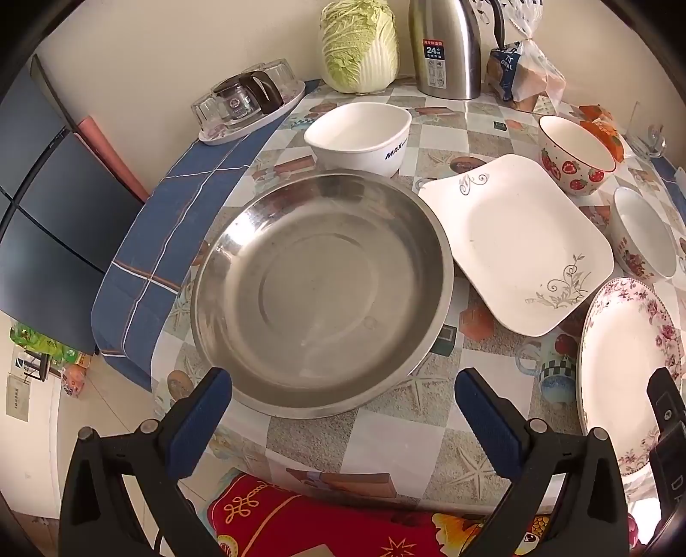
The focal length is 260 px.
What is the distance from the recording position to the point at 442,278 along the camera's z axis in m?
0.178

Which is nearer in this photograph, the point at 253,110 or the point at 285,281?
the point at 285,281

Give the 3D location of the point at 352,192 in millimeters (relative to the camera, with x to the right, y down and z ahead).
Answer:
(11, -105, 255)

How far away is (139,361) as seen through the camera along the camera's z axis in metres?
0.255

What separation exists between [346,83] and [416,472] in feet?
1.790

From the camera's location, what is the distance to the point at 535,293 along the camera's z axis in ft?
0.581

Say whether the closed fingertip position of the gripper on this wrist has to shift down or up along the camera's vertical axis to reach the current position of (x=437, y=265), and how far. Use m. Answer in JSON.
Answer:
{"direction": "up", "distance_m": 0.057}

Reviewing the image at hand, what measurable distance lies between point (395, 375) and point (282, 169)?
304 mm

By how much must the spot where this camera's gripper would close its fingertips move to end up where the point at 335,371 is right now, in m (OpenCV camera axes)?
(-0.005, 0.026, 0.070)

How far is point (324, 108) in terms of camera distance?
1.280 ft

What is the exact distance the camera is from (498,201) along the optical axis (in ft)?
0.731

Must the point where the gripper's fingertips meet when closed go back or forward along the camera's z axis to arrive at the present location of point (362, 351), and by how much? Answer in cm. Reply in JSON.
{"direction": "forward", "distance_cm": 7.2}

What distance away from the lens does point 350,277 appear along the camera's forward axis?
0.233 m

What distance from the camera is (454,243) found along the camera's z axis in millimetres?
206

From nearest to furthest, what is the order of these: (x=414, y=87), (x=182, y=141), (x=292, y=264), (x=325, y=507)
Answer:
1. (x=325, y=507)
2. (x=292, y=264)
3. (x=414, y=87)
4. (x=182, y=141)

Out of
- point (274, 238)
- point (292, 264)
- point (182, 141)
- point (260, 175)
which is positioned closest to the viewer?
point (292, 264)

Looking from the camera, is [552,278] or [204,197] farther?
[204,197]

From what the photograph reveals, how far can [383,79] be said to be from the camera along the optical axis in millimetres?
346

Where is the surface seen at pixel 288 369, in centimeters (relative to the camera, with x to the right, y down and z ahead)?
(-4.4, 6.2, 20.9)

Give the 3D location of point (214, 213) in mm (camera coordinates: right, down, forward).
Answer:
(-180, -115, 327)

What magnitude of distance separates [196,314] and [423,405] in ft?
0.688

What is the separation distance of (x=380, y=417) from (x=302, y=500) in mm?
88

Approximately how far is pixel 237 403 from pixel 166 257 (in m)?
0.249

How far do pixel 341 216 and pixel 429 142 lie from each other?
6.58 inches

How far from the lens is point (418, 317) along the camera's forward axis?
0.638 feet

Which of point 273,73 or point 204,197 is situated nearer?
point 204,197

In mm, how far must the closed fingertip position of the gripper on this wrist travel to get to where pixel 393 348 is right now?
76
